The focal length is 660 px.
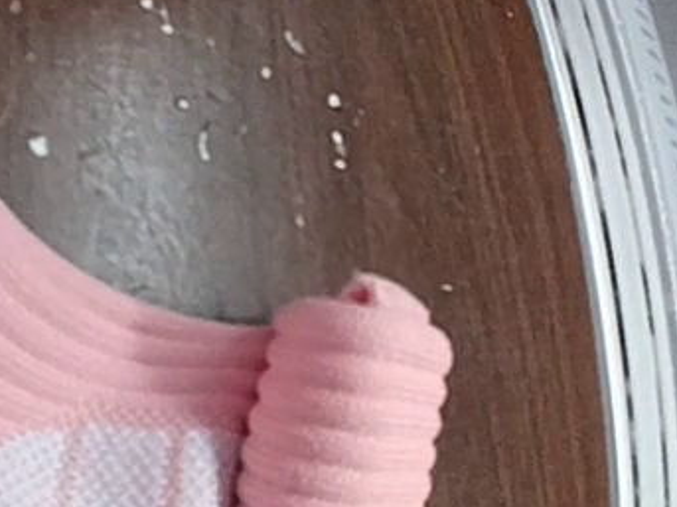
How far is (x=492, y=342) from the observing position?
161 millimetres

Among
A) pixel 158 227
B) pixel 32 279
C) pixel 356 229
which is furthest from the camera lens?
pixel 356 229

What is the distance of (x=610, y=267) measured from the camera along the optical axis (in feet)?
0.707

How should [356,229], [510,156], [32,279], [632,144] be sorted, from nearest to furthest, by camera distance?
[32,279], [356,229], [510,156], [632,144]

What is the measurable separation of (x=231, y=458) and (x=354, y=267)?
5.6cm

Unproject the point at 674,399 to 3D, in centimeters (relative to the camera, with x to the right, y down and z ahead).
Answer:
(13.4, 5.6, 23.7)

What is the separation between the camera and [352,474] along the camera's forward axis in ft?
0.259

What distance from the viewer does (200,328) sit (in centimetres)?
9.6

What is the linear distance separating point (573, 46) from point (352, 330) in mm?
194

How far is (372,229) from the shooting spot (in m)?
0.139

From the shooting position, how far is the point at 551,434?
17.3 cm

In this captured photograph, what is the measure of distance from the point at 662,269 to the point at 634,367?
0.050 metres

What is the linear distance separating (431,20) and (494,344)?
0.284ft

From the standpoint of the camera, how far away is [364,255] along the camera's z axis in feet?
0.447

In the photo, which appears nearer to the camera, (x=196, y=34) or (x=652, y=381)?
(x=196, y=34)

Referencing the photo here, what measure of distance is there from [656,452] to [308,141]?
180 mm

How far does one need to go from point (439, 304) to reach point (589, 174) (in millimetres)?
101

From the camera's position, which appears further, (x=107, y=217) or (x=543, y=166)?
(x=543, y=166)

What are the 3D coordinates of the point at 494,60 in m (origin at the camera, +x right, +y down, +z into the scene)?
(0.047, -0.058, 0.189)

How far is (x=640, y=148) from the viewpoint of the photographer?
0.251 meters

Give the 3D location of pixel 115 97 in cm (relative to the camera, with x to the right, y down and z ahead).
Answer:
(-3.7, -2.6, 10.4)

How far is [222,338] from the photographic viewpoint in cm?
9.6

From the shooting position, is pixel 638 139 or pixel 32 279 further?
pixel 638 139
